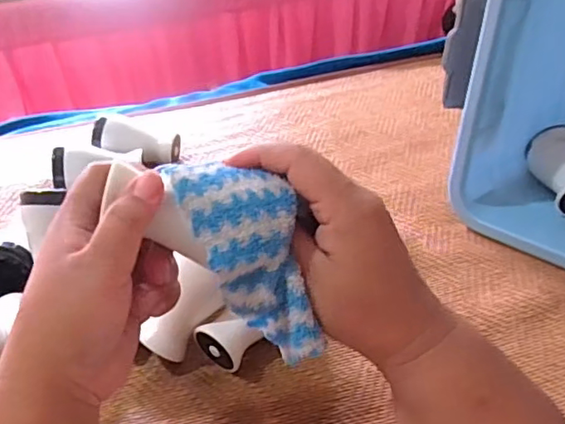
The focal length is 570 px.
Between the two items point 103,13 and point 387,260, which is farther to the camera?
point 103,13

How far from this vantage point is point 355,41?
1.429m

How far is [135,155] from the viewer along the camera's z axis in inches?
24.50

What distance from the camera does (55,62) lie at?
122.2cm

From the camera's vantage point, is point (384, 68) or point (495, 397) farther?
point (384, 68)

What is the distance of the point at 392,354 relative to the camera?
0.950 ft

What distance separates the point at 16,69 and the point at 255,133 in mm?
737

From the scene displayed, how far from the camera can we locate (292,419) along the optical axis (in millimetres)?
397

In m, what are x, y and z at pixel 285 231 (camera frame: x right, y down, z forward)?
(0.001, 0.010, 0.289)

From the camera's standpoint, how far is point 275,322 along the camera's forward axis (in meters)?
0.322

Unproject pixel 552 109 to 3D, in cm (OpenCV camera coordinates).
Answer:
(28.4, -10.7, 62.4)

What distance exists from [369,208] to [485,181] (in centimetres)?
34.9

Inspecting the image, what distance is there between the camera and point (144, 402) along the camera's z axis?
406mm

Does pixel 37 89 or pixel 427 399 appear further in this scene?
pixel 37 89

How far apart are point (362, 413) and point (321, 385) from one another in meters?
0.038

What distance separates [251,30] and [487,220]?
0.907 metres

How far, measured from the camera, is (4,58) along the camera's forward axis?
46.04 inches

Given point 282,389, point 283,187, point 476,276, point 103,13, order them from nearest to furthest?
point 283,187
point 282,389
point 476,276
point 103,13

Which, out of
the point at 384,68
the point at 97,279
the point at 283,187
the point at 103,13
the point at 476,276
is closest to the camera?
the point at 97,279

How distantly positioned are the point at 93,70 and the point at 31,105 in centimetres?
15.7

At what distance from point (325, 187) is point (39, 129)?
579mm

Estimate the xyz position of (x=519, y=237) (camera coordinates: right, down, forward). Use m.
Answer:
(0.229, 0.026, 0.560)

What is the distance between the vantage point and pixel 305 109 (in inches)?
29.64
